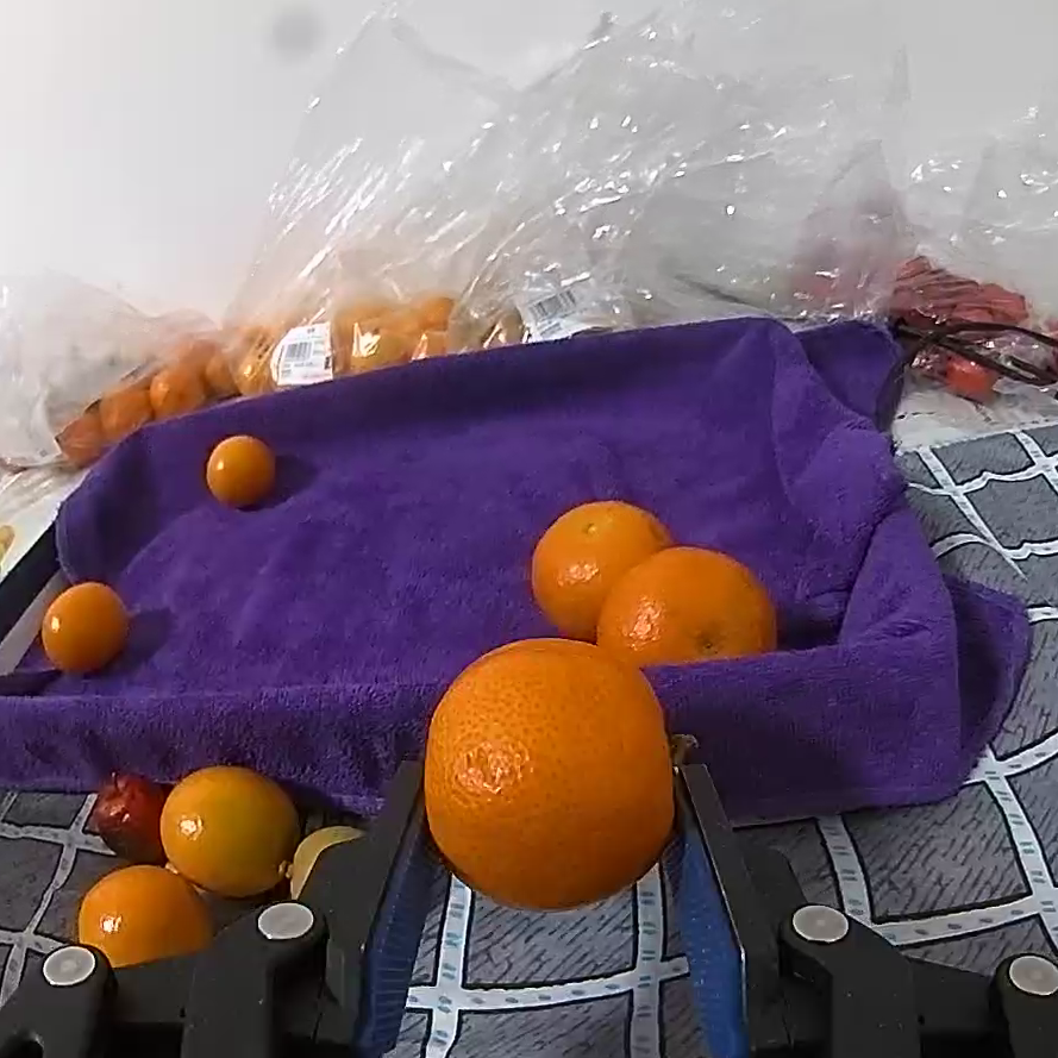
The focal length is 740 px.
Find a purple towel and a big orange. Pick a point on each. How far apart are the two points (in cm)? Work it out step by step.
Purple towel: at (298, 632), depth ≈ 23.1 cm
Big orange: at (549, 751), depth ≈ 9.6 cm
Difference across the image ≈ 8.4 cm
Depth difference = 23.1 - 9.6 = 13.5 cm
Distance = sqrt(difference across the image^2 + depth difference^2) = sqrt(8.4^2 + 13.5^2) = 15.9 cm
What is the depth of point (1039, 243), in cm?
29.6
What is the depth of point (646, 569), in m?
0.169
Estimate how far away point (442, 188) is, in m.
0.370
